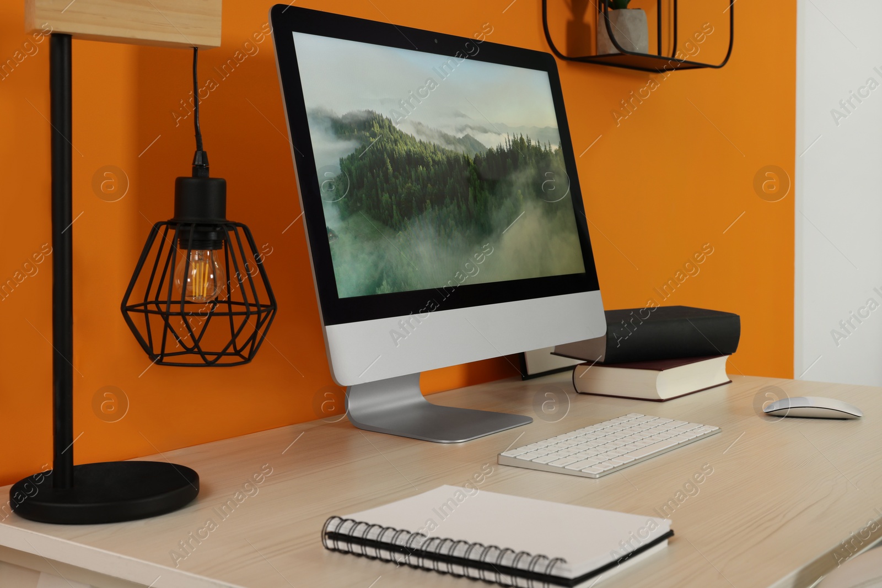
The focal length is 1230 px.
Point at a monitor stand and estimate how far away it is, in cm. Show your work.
Position in the image: (420, 414)
Opposite edges: (346, 399), (529, 422)
Size in the image = sqrt((529 - 346)**2 + (422 - 399)**2) = 184 px
Physical size ~ 21.0 cm
Depth = focal length * physical size / size in the image = 1230 * 21.0 / 184 = 140.4 cm
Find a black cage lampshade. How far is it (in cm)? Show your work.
Position in the image: (200, 284)
Opposite edges: (198, 365), (200, 178)
Size in the image = sqrt((200 - 198)**2 + (365 - 178)**2) = 187 px
Physical size ~ 18.4 cm
Depth = focal length * physical size / size in the image = 1230 * 18.4 / 187 = 121.0 cm
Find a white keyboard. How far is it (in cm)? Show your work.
Position in the image: (606, 446)
Opposite edges: (502, 464), (717, 427)
Size in the image = sqrt((717 - 502)**2 + (464 - 427)**2) = 218 px
Physical size ~ 22.1 cm
Depth = focal length * physical size / size in the image = 1230 * 22.1 / 218 = 124.7 cm
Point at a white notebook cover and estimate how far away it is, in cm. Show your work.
Position in the image: (520, 526)
Opposite edges: (348, 515), (663, 533)
Size in the image = sqrt((663 - 348)**2 + (533 - 515)**2) = 316 px
Physical size ~ 25.4 cm
Depth = focal length * physical size / size in the image = 1230 * 25.4 / 316 = 98.9 cm
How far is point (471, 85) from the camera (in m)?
1.430
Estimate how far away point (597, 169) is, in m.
1.992
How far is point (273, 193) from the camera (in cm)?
143.8
